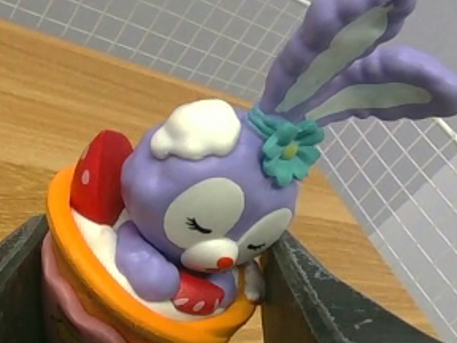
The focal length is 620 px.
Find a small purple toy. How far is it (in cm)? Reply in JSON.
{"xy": [151, 273], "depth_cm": 11.1}
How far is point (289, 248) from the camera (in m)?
0.120
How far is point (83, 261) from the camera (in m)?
0.111
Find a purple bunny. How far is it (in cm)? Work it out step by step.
Location: (211, 178)
Edges: (123, 272), (393, 46)
Size in pixels = sqrt((393 - 123)**2 + (272 - 46)**2) = 352 px
True size ~ 6.2 cm
Depth = focal length * true size / size in pixels = 620 * 6.2 / 352 = 10.9 cm
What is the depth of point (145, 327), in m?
0.107
